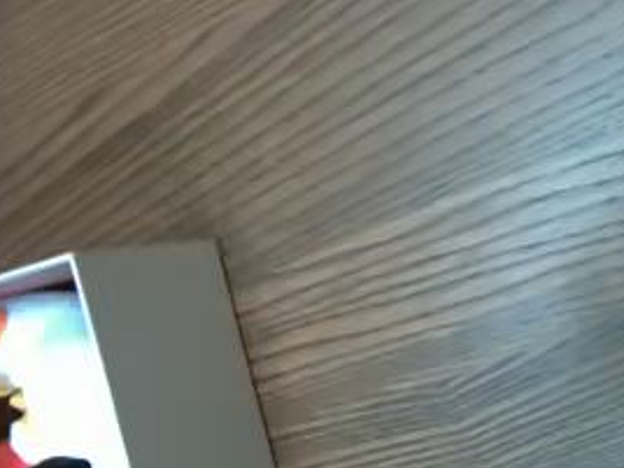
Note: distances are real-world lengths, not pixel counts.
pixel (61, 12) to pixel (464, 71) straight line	21.7 cm
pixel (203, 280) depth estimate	35.6 cm
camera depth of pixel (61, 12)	41.1 cm
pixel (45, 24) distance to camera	41.6 cm
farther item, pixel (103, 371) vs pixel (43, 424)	pixel (43, 424)
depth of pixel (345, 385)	34.9 cm
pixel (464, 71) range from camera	31.7 cm
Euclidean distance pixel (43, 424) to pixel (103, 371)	6.2 cm
